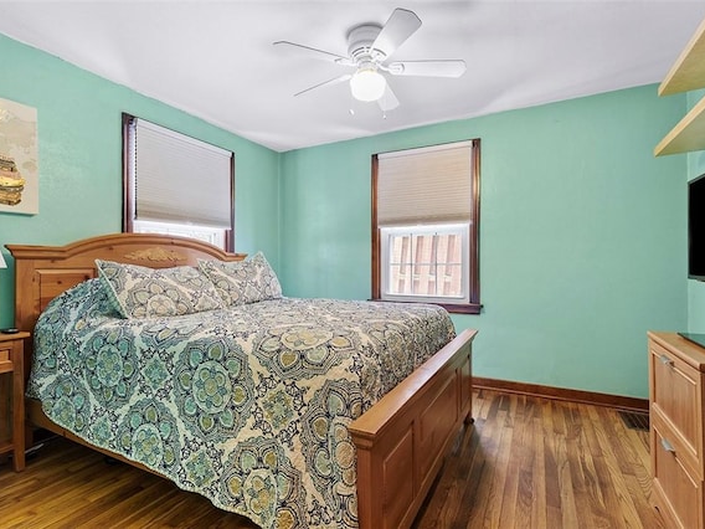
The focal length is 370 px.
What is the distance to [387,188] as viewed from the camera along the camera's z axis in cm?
389

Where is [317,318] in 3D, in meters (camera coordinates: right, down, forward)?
(-0.19, 0.29, 1.98)

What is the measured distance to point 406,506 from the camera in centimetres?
148

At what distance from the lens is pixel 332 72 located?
270 cm

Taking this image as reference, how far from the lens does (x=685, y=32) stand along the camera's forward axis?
217 centimetres

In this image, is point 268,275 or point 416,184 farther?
point 416,184

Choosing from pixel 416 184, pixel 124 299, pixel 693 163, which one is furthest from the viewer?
pixel 416 184

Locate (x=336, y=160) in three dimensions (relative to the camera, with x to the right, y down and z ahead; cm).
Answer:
(-18, -119, 420)

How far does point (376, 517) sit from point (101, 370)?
1.53 metres

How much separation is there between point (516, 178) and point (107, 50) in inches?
129

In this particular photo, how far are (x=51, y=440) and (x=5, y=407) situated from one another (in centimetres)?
37

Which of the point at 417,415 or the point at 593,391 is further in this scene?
the point at 593,391

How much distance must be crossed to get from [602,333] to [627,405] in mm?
571

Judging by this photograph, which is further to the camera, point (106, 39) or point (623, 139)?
point (623, 139)

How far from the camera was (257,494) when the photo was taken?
139 centimetres

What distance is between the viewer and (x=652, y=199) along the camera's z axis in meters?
2.81

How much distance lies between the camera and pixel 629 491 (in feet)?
6.01

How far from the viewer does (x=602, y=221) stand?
2973 millimetres

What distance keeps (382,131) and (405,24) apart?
2083mm

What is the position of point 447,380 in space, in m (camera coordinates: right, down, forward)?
(0.54, 0.66, 2.07)

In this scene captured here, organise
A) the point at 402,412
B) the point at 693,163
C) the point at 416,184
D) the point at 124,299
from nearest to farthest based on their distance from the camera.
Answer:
1. the point at 402,412
2. the point at 124,299
3. the point at 693,163
4. the point at 416,184

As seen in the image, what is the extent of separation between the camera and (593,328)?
299 centimetres

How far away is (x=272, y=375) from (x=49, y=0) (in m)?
2.32
